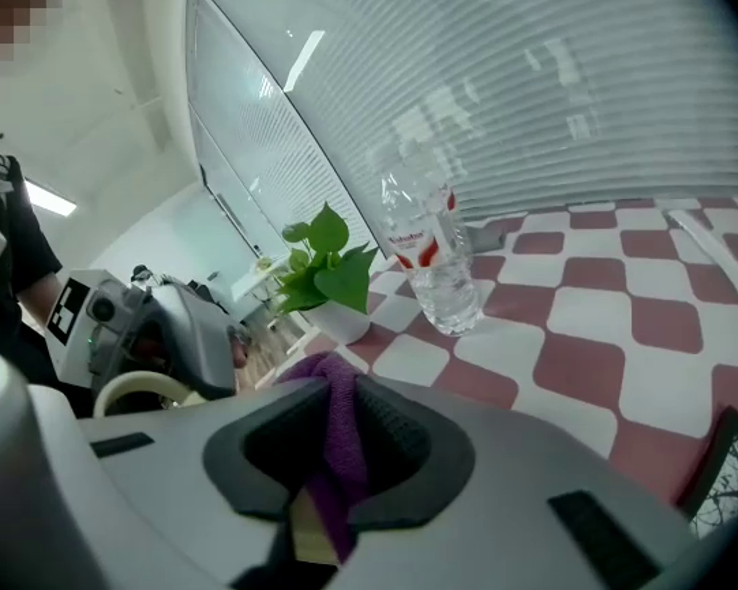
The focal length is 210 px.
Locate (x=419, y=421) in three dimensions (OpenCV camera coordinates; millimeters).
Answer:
(19, 45, 68)

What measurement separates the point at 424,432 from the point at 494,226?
1.494ft

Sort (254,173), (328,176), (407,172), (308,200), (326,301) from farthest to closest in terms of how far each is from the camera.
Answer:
(254,173) > (308,200) > (328,176) > (326,301) > (407,172)

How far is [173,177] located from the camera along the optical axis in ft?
6.746

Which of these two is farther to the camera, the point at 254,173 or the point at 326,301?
the point at 254,173

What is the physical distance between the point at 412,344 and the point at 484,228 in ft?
1.027

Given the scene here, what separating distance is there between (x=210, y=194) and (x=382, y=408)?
13.013ft

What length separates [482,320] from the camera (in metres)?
0.252

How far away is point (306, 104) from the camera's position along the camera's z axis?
50.4 centimetres

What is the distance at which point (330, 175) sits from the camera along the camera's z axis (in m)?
0.689

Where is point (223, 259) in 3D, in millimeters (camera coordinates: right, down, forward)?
(-2422, -556, 2891)

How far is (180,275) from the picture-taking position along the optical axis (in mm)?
2521

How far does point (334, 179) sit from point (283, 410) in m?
0.791

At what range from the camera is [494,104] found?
272 mm

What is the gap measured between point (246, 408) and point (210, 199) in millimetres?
3925

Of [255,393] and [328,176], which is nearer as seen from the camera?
[255,393]

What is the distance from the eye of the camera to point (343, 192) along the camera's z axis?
724 mm

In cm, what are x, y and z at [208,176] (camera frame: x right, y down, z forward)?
(-222.6, -163.2, 207.2)

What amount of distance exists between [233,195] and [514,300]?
2.444 metres

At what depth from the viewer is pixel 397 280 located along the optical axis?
44.2 centimetres

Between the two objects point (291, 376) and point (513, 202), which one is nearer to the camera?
point (291, 376)

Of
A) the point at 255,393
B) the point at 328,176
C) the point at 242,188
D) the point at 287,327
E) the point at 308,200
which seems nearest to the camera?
the point at 255,393

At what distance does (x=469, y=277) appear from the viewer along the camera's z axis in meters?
0.227
